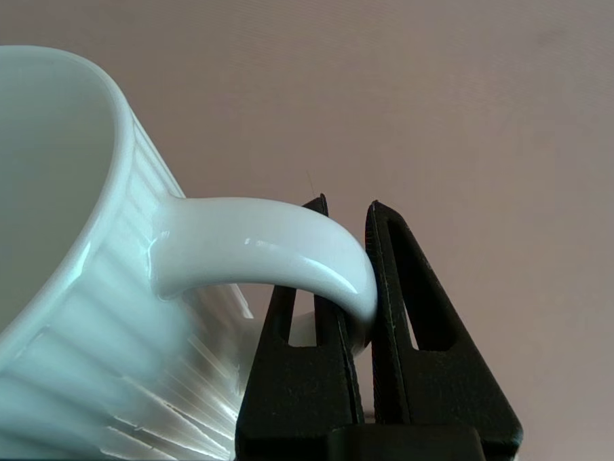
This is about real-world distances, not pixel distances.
| distance between the spot at pixel (388, 140) and the spot at pixel (294, 114) | 5.6 cm |
| the spot at pixel (294, 114) distance from lens | 24.8 cm |
| point-to-point distance the spot at pixel (416, 196)–the spot at pixel (362, 94) | 7.4 cm |
| depth at the spot at pixel (22, 94) | 10.2 cm |
| Euclidean the spot at pixel (22, 94)–the spot at pixel (108, 35) | 15.7 cm |
| farther target (the spot at pixel (362, 94), the spot at pixel (416, 196)) | the spot at pixel (416, 196) |
| depth at the spot at pixel (108, 35) | 23.5 cm |
| camera depth of the spot at pixel (567, 153) | 23.7 cm |
